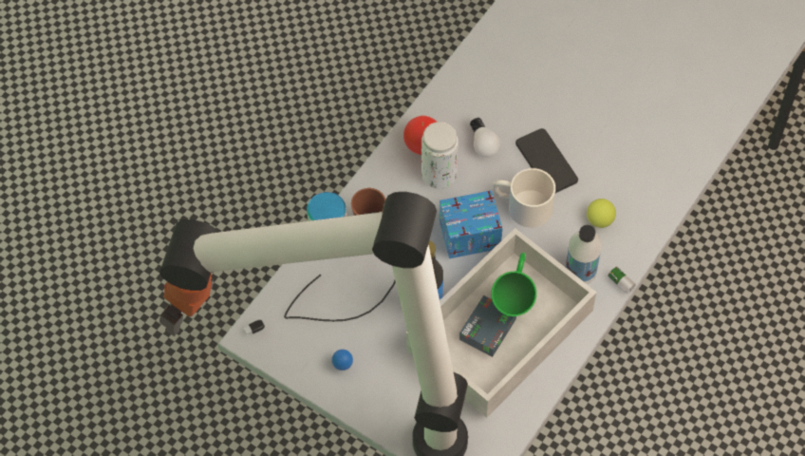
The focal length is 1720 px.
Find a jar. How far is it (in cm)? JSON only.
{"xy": [439, 155], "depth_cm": 326.2}
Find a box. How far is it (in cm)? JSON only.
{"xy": [470, 224], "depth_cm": 323.8}
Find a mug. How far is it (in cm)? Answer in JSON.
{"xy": [514, 291], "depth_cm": 319.0}
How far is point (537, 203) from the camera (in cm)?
334.8
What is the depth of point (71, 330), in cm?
418.6
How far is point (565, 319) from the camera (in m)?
3.14
